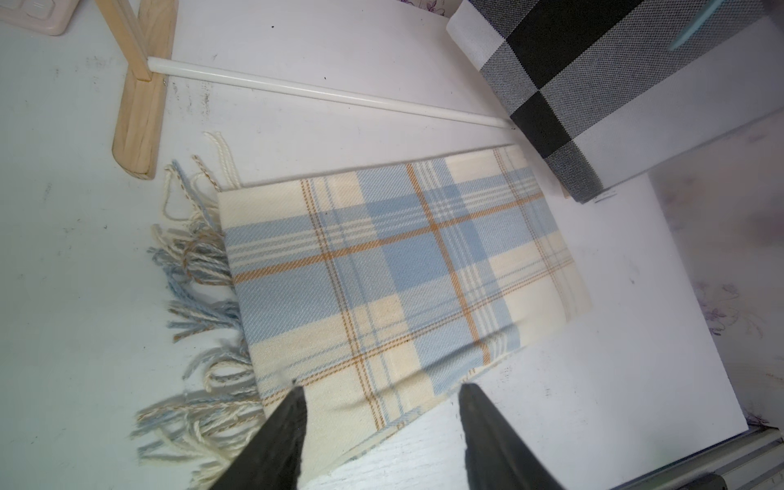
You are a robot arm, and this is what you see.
- Robot self-check: advance 300 mm in gripper direction; still short of the cream-and-blue plaid fringed scarf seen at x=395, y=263? Answer yes or no.
- No
